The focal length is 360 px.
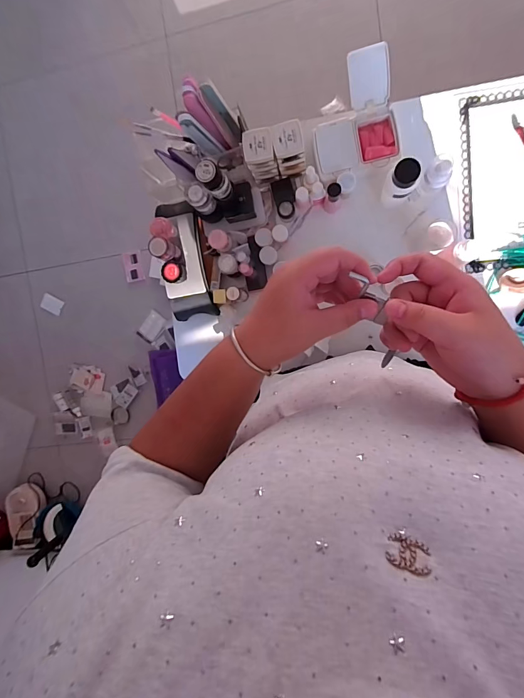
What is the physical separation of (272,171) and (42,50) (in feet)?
5.221

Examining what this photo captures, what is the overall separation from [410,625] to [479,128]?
708mm

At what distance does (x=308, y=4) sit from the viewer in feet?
4.167

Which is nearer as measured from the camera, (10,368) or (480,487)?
(480,487)

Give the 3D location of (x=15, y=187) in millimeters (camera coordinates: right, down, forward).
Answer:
(-1058, -697, 1537)

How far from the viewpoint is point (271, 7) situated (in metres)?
1.279

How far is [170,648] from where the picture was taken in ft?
0.607

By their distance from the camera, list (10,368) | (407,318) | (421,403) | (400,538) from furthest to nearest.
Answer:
1. (10,368)
2. (421,403)
3. (407,318)
4. (400,538)

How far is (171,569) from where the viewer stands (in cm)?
21.7

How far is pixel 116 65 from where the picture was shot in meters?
1.743

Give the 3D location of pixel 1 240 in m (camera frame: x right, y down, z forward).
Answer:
(-1.153, -0.479, 1.583)

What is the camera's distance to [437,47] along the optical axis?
1298mm

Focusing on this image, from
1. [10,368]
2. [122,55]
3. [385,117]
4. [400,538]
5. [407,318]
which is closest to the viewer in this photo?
[400,538]

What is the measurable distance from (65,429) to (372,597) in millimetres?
1708

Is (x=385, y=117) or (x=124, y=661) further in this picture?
(x=385, y=117)

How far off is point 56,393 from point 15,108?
1212 mm

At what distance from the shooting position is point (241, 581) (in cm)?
20.3

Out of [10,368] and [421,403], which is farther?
[10,368]

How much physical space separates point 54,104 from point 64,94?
0.074m

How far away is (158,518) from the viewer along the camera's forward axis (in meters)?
0.281

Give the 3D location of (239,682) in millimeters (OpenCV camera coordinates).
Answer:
(-11, 162, 173)

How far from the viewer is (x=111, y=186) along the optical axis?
5.988ft

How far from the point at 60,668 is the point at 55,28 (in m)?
2.169
